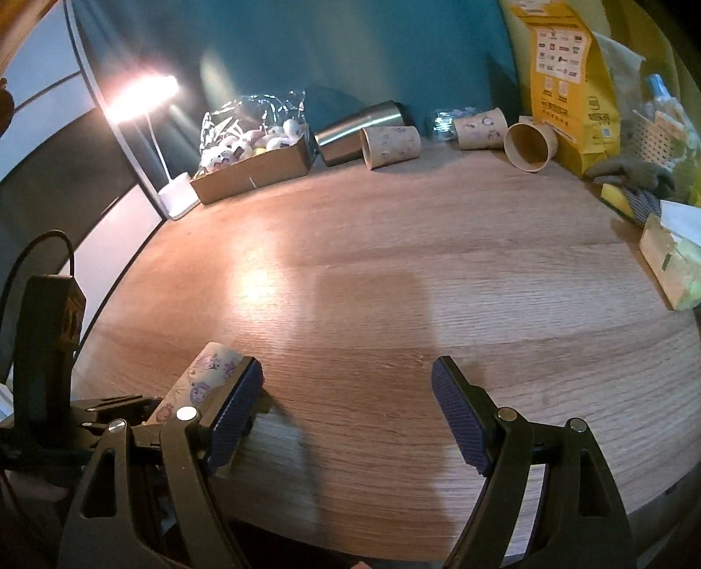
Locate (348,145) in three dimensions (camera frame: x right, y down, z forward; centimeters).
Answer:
(0.0, -23.7, 40.5)

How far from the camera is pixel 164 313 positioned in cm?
30.0

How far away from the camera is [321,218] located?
1.098ft

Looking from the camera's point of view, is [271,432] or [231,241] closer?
[271,432]

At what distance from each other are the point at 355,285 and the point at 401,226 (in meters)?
0.088

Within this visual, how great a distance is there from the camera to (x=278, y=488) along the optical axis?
0.143 meters

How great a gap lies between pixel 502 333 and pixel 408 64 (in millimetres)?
464

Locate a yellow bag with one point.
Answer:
(565, 79)

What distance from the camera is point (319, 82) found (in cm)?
40.2

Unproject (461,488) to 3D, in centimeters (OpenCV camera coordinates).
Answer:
(6.7, 11.9, 11.7)

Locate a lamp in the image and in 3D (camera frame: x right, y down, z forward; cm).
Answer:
[175, 197], at (-38.9, -20.5, 49.8)

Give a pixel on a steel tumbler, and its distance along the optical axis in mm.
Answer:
[355,127], 387 mm

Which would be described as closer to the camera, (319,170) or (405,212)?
(405,212)

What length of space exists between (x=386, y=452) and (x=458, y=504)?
0.193 ft

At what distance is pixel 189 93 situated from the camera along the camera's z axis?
0.379 m

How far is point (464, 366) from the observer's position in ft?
0.554

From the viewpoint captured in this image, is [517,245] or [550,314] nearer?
[550,314]

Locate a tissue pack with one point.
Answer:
(670, 263)

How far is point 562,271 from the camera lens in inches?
7.33

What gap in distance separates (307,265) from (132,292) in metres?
0.354

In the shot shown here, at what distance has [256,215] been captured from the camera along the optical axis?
0.393m
